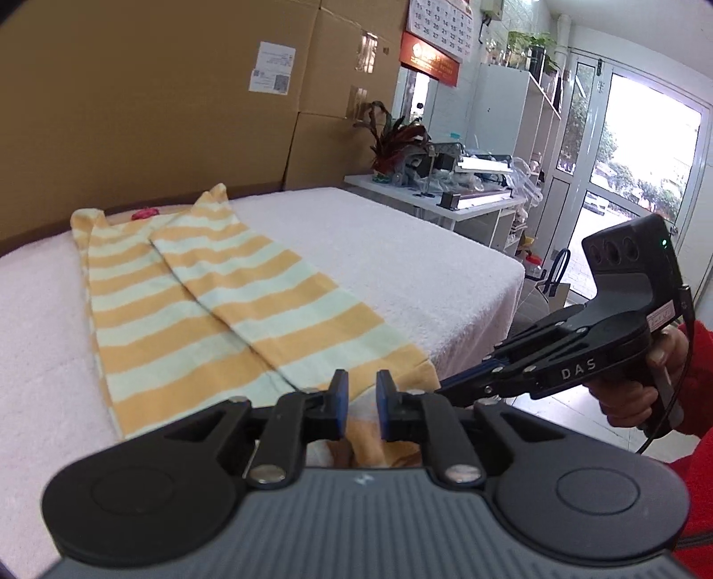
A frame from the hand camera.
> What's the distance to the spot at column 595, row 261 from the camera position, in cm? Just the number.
19.8
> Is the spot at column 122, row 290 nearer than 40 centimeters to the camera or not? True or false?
True.
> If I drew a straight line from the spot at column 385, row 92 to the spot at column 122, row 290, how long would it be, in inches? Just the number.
28.9
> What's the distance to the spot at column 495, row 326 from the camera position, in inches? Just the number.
14.4
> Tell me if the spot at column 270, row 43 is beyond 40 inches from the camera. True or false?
False.
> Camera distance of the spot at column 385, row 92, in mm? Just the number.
706
